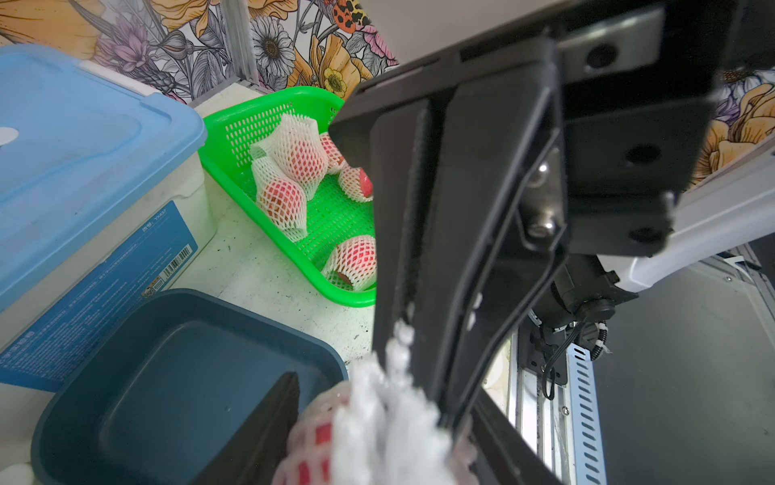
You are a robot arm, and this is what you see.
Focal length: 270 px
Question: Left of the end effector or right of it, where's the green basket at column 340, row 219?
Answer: left

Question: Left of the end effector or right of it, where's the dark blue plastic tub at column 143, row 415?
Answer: left

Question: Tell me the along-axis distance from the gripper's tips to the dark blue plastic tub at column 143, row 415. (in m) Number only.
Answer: 0.113

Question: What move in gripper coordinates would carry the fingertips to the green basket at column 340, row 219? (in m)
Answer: left 0.068 / down 0.104 / forward 0.373

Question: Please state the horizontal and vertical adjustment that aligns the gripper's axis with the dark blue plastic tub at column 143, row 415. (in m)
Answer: left 0.248 / down 0.200

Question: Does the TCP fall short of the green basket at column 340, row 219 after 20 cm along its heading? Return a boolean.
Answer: true

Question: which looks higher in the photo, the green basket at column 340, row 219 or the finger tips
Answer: the green basket at column 340, row 219

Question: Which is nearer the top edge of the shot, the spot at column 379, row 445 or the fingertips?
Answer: the fingertips

